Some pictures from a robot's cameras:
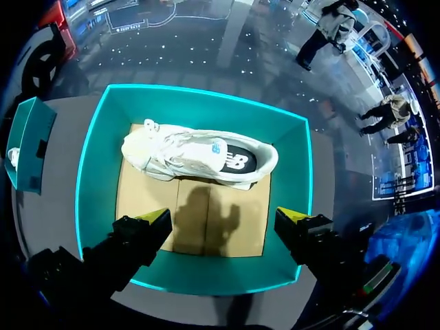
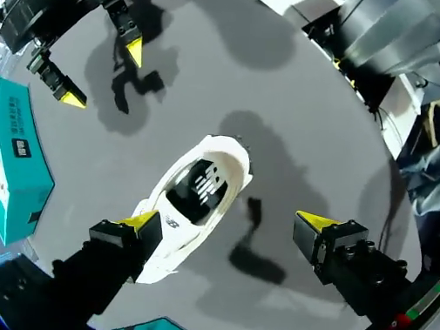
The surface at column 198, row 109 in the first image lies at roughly 0.242 m from the camera.
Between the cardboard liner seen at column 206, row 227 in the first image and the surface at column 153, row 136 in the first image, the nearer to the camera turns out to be the surface at column 153, row 136 in the first image.
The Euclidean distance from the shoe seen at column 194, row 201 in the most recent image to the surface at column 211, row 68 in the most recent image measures 0.210 m.
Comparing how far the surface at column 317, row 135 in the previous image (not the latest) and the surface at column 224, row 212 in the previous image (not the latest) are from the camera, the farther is the surface at column 317, row 135 in the previous image (not the latest).
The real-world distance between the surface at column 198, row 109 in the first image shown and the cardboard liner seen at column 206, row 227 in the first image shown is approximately 0.234 m.
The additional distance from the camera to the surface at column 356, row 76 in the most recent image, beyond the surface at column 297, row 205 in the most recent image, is 0.204 m.
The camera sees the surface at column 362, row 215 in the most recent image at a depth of 0.272 m.
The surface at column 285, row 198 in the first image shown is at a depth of 0.265 m.
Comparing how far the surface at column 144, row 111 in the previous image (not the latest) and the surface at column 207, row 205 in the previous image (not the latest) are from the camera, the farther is the surface at column 207, row 205 in the previous image (not the latest).
